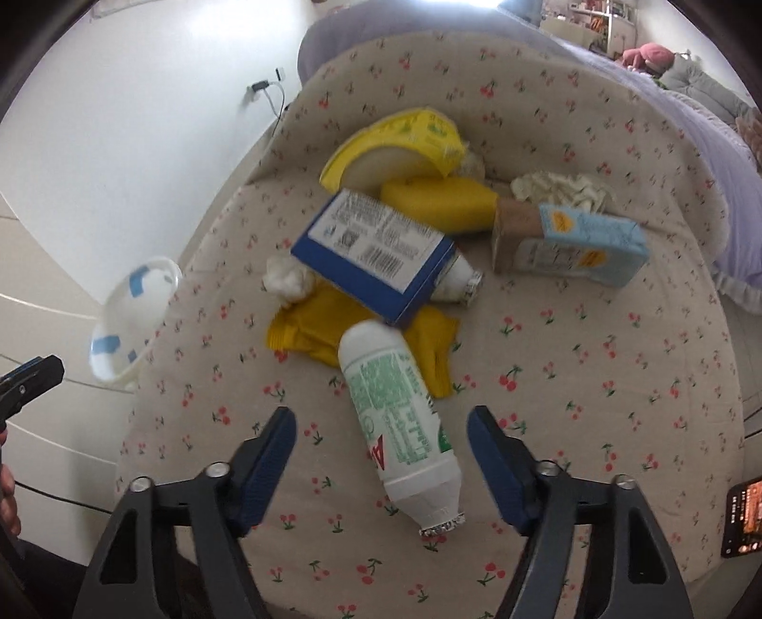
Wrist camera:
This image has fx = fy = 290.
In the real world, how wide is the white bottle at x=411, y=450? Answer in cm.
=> 3.6
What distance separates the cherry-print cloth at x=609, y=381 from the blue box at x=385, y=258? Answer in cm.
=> 16.9
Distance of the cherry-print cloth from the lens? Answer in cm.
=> 15.4
